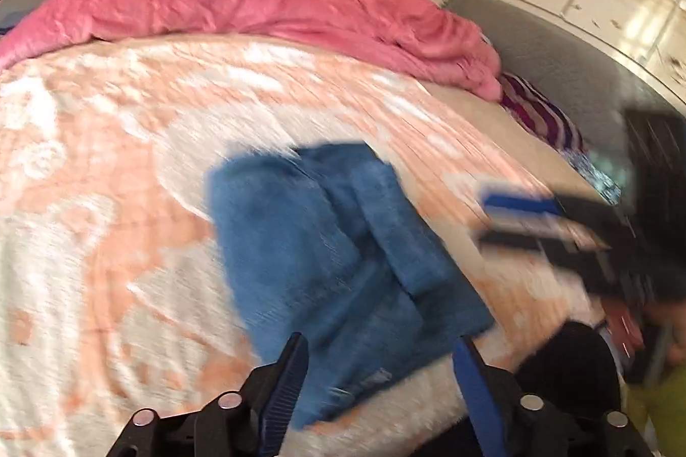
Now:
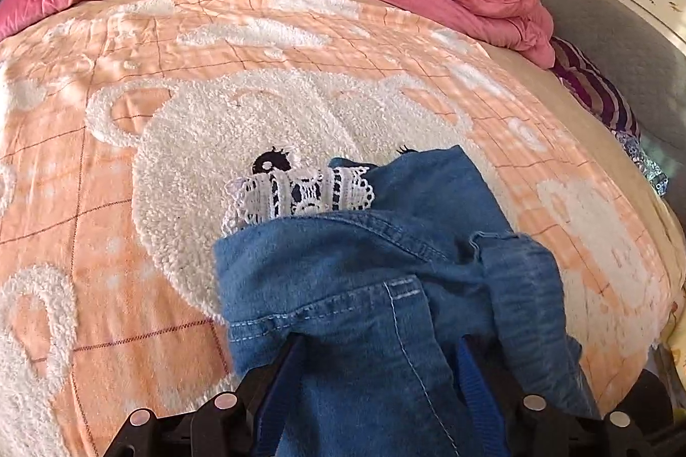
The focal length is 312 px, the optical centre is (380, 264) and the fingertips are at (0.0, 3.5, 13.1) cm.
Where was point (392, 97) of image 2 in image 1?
[329, 120]
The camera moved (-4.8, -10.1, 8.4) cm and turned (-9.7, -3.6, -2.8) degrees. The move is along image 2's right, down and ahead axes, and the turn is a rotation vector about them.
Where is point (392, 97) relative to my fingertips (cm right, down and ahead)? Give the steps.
In image 1: (329, 120)
Lens distortion: large, but it mostly cancels out here
With the camera's turn undone = (329, 120) rotated by (9.7, 3.6, 2.8) degrees = (354, 49)
Parallax in y = 49 − 97 = -48 px
Pixels from centre = 49 − 264 = -215 px
Depth = (focal length × move down − pixels from centre × move ahead) / parallax = (312 × (-10.1) − (-215) × 8.4) / (-48) = (-3151.2 − (-1806)) / (-48) = -1345.2 / (-48) = 28.0 cm
Right of the camera ≈ 1.2 cm
Down from the camera ≈ -16.7 cm
From the fingertips = (right, down, depth) − fingertips = (1.2, -16.7, 28.0) − (0.0, 3.5, 13.1) = (1.2, -20.2, 14.9) cm
Between the fingers? no
